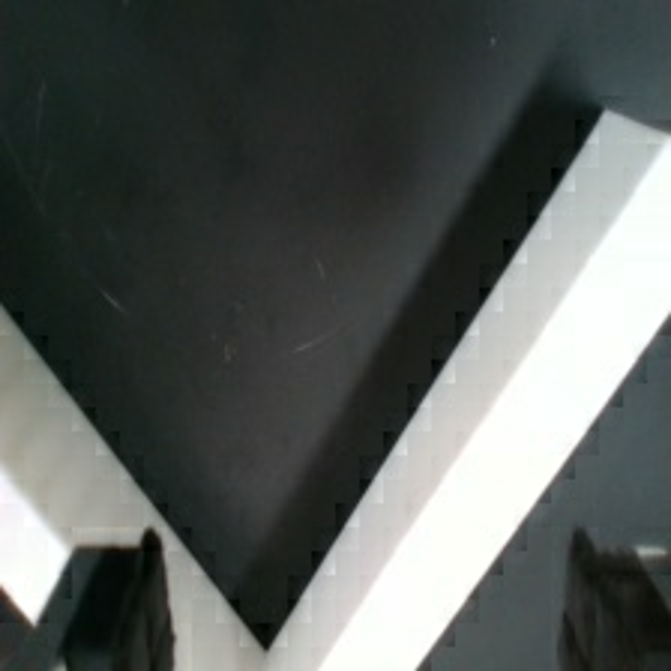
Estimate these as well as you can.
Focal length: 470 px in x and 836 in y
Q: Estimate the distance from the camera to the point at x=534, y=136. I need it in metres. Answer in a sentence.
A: The z-distance from the camera to the point at x=534, y=136 is 0.136 m.
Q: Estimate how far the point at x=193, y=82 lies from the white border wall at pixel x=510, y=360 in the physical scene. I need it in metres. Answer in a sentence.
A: A straight line from the white border wall at pixel x=510, y=360 to the point at x=193, y=82 would be 0.098 m long.
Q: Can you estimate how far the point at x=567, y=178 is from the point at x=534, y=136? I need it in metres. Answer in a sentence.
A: Measured point to point, the point at x=534, y=136 and the point at x=567, y=178 are 0.011 m apart.
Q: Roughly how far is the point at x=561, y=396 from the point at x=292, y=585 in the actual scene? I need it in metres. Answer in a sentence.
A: As the crow flies, the point at x=561, y=396 to the point at x=292, y=585 is 0.096 m.
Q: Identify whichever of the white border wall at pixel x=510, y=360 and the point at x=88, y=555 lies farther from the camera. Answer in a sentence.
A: Of the white border wall at pixel x=510, y=360 and the point at x=88, y=555, the one sitting further away is the white border wall at pixel x=510, y=360.
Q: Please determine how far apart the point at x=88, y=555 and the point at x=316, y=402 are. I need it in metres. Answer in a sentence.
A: A straight line from the point at x=88, y=555 to the point at x=316, y=402 would be 0.083 m long.
